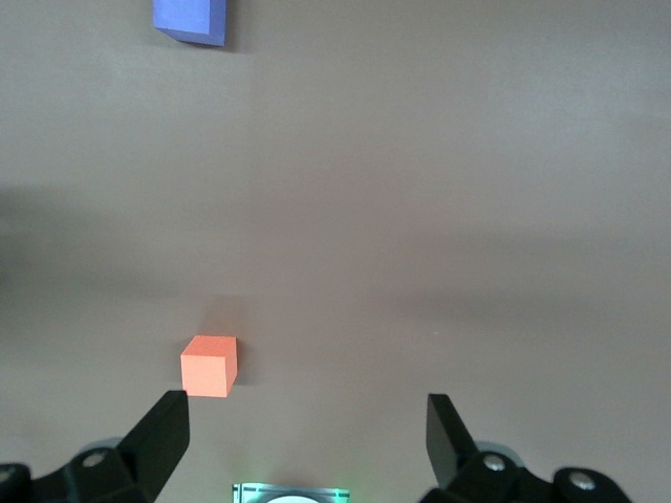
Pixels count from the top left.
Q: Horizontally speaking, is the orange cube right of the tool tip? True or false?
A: false
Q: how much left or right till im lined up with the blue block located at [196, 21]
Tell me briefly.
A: About 13.6 centimetres left.
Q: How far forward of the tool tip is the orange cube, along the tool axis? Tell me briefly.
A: 37.2 centimetres forward.
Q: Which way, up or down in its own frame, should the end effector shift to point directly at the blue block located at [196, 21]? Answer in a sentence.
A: Shift up.
